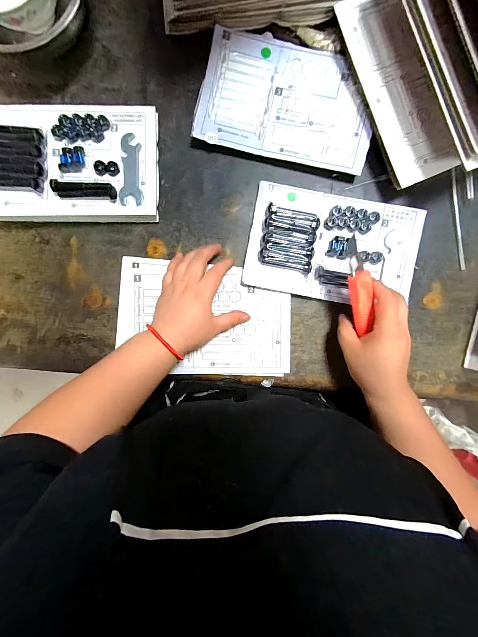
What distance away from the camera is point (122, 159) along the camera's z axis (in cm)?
35.9

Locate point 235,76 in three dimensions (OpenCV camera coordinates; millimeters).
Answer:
(-5, -335, 362)

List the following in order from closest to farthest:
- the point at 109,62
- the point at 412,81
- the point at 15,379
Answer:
the point at 412,81 < the point at 109,62 < the point at 15,379

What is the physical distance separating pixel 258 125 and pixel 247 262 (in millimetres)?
189

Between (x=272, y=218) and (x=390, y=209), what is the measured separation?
6.54 inches

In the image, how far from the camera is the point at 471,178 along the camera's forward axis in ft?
1.193

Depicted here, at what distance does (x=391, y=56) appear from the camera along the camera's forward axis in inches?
13.19

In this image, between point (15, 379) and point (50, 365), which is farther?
point (15, 379)

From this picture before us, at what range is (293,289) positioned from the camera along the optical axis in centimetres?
37.3

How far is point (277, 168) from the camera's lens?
36.9 centimetres

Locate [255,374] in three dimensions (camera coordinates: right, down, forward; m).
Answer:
(0.024, 0.081, 0.382)

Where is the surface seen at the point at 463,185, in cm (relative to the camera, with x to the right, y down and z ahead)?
(31.3, -18.5, 36.5)

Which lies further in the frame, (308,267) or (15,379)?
(15,379)

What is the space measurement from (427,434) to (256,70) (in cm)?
51.7

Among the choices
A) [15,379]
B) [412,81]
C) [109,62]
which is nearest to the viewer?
[412,81]

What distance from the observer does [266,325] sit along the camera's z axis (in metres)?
0.378

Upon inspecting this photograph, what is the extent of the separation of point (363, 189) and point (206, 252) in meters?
0.243

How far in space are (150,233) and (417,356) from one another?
435 millimetres

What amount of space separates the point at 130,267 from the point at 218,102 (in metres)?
0.261

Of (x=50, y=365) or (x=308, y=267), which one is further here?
(x=50, y=365)

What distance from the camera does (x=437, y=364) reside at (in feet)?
1.259

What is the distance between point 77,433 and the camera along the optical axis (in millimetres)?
277

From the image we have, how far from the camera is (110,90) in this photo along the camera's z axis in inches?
14.82
